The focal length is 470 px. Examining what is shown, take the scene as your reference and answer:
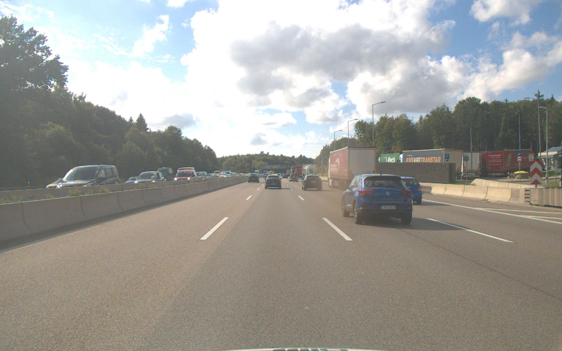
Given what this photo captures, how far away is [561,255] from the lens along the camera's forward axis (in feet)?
29.7

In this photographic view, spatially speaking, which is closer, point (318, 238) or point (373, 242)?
point (373, 242)

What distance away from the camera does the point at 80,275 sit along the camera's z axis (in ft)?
23.6

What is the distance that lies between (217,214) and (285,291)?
1226 centimetres

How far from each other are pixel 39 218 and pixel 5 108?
59.4 m

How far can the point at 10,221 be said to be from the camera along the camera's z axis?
36.0 ft

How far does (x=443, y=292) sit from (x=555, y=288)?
1622mm

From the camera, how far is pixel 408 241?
428 inches

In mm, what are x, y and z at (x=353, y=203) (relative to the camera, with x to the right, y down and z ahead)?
(2290, 986, 15872)

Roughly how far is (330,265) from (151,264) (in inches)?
120

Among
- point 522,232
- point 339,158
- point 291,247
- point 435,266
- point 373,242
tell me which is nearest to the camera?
point 435,266

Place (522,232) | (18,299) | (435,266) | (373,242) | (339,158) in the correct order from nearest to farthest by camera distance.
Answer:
(18,299), (435,266), (373,242), (522,232), (339,158)

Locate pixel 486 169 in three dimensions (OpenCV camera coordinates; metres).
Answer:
(31.23, -0.47, 73.32)

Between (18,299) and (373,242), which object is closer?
(18,299)

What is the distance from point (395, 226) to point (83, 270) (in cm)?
910

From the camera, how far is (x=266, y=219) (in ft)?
53.3

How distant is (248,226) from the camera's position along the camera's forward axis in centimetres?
1408

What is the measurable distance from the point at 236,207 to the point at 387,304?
54.8 ft

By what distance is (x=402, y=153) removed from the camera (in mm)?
73857

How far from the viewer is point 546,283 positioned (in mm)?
6768

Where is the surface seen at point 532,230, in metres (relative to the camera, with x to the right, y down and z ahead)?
(6.86, 1.54, 13.12)

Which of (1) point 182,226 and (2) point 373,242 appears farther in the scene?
(1) point 182,226

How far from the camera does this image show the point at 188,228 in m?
13.5
